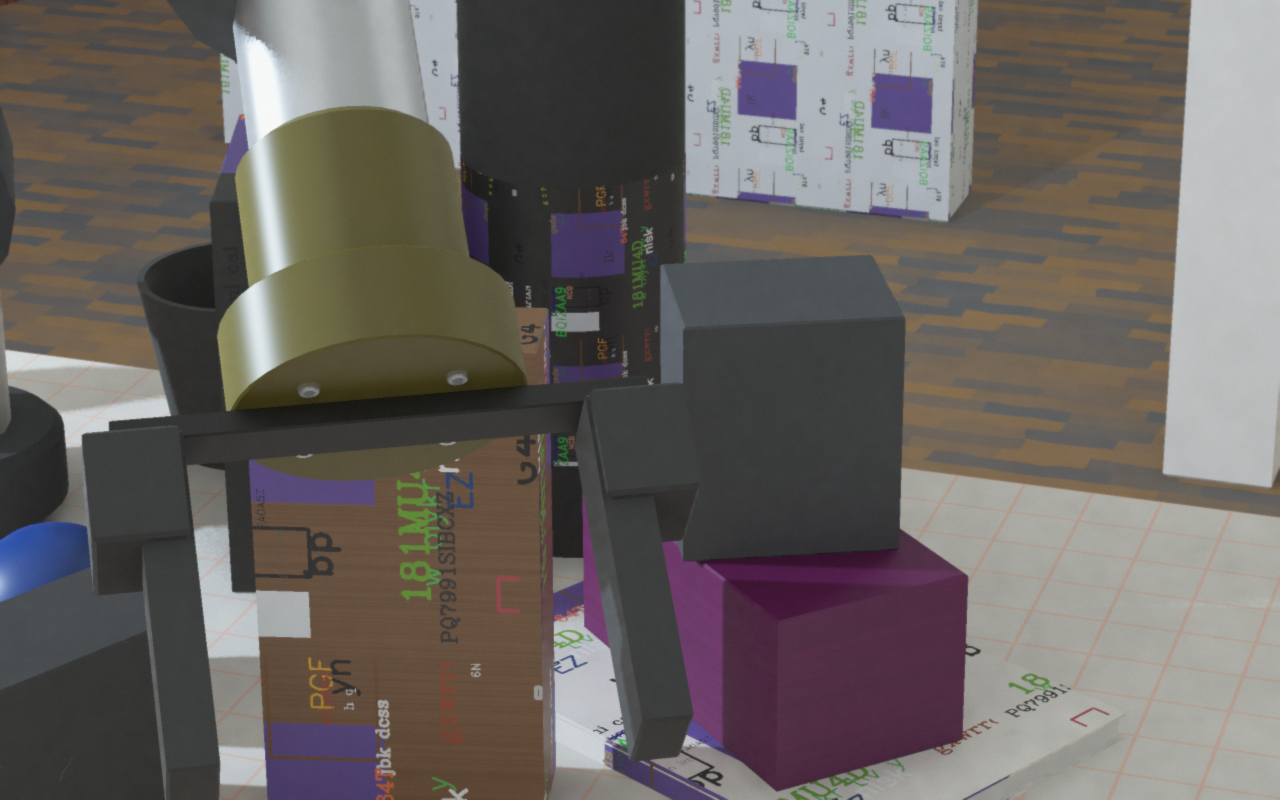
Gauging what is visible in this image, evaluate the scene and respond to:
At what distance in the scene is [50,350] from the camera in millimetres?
3432

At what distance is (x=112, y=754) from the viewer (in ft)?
3.61

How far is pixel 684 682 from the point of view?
745 millimetres

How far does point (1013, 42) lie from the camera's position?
14.435 ft

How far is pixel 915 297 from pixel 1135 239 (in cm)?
30.8

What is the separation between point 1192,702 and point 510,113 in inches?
13.16

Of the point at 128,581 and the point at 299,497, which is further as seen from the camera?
the point at 299,497

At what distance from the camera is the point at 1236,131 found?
298.3 centimetres

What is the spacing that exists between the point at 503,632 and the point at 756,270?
0.16 m

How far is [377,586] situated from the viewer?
3.666ft

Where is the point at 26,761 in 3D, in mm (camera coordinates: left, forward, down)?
(195, 1075, 115)

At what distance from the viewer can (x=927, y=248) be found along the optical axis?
369.3 centimetres

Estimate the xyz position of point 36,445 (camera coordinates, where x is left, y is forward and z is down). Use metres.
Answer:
(0.243, 1.358, 0.018)

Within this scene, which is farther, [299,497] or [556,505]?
[556,505]

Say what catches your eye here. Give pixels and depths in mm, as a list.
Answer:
- box (788, 403): 1142 mm

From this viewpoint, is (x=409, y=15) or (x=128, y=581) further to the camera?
(x=409, y=15)

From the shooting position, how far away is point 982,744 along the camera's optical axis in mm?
1175

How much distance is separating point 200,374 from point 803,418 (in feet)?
1.13
